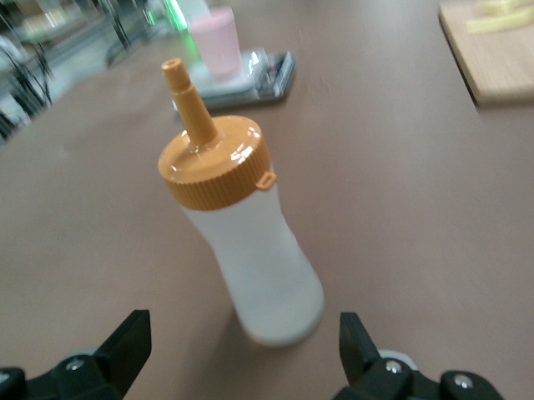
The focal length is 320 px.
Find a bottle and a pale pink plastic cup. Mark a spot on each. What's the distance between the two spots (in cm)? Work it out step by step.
Bottle: at (215, 168), depth ≈ 14.0 cm
Pale pink plastic cup: at (214, 32), depth ≈ 47.8 cm
Offset in the image plane ≈ 24.4 cm
Depth offset = 47.8 − 14.0 = 33.8 cm
Straight-line distance = √(offset in the image plane² + depth offset²) = √(24.4² + 33.8²) = 41.7 cm
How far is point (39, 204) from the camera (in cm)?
46.9
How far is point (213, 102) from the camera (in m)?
0.524
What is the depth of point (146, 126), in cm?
56.3
